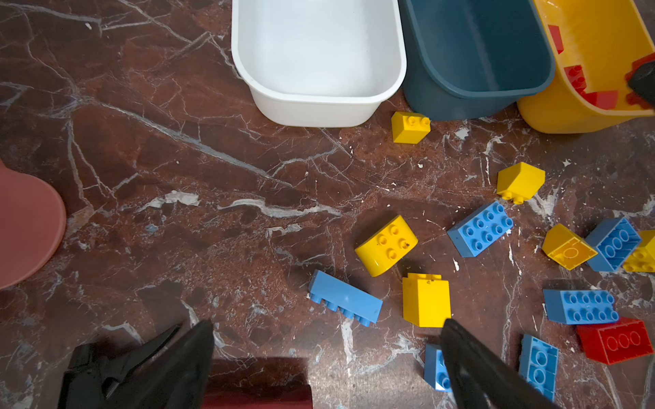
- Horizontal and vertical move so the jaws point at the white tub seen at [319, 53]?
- The move is 4 mm left and 116 mm up.
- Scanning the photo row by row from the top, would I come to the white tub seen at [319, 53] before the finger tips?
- Yes.
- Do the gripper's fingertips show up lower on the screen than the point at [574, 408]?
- No.
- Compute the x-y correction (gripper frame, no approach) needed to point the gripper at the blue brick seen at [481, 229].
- To center the blue brick seen at [481, 229] on the tool axis, the gripper moves 170 mm right and 47 mm down.
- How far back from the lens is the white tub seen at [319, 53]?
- It's 288 mm away.
